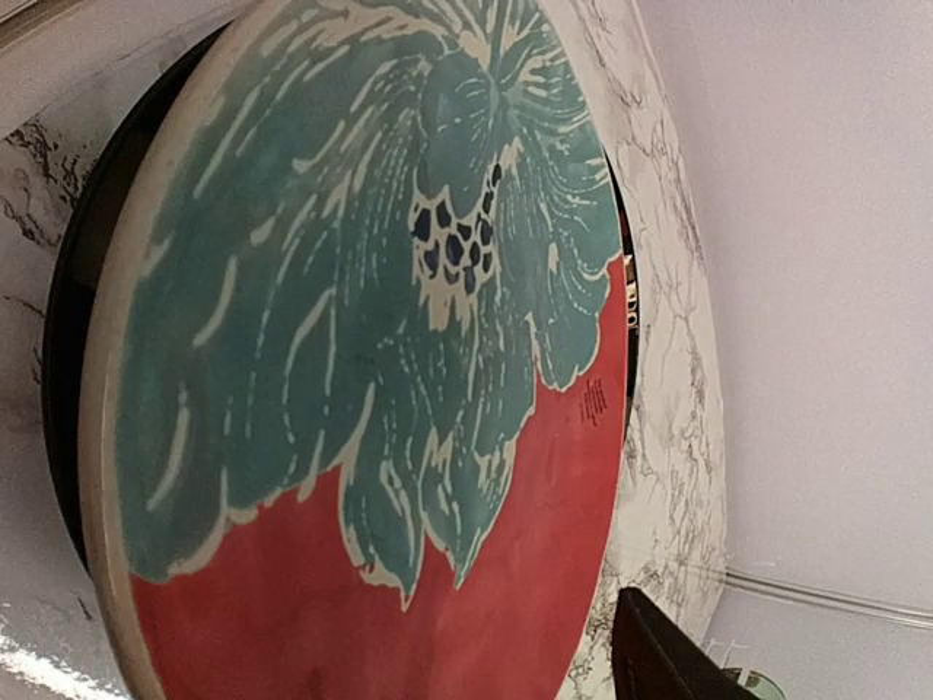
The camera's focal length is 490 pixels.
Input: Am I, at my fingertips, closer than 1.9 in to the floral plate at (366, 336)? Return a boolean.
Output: false
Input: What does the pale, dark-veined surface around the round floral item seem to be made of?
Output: Marble or marble-look material
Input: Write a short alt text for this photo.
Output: A round item decorated with a large teal flower on a red background sits over a pale, marble-patterned surface.
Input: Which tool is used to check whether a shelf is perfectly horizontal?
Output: A spirit level
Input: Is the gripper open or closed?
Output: Can't tell from this view
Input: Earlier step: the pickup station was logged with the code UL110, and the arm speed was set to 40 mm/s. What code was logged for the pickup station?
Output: The pickup station was logged with the code UL110.
